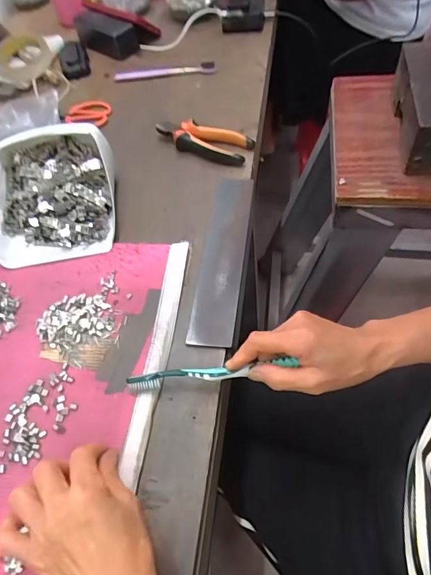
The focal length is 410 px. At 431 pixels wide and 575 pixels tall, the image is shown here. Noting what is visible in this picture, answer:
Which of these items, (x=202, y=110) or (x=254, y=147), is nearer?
(x=254, y=147)

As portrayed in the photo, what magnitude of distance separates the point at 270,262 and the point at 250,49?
62.4cm

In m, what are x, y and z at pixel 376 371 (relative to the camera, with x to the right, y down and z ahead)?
(0.142, 0.074, 0.358)

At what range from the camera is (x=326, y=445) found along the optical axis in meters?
0.534

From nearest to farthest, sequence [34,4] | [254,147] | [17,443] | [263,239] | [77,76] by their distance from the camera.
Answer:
[17,443]
[254,147]
[77,76]
[34,4]
[263,239]

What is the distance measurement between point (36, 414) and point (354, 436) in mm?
379

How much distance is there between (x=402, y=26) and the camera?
3.219 ft

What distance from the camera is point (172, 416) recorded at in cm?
39.4

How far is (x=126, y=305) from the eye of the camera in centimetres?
45.5

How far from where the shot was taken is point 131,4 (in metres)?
0.860

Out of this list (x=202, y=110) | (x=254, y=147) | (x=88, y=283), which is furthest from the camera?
(x=202, y=110)

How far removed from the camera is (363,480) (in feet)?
1.624

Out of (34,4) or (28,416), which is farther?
(34,4)

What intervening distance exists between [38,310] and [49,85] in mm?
512

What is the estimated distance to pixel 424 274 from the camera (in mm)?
1209

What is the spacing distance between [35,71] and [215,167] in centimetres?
43.7

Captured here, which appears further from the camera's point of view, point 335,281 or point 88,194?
point 335,281

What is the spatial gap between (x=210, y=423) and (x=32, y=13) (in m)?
1.043

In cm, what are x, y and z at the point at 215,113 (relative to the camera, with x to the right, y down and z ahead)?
(-0.1, -29.7, 69.5)

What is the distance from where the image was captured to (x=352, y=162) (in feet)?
1.967

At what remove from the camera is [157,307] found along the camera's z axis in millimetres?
451

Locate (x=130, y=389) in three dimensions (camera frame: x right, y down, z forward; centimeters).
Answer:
(-8.3, 9.9, 39.7)

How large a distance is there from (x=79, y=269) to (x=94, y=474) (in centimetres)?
26.2
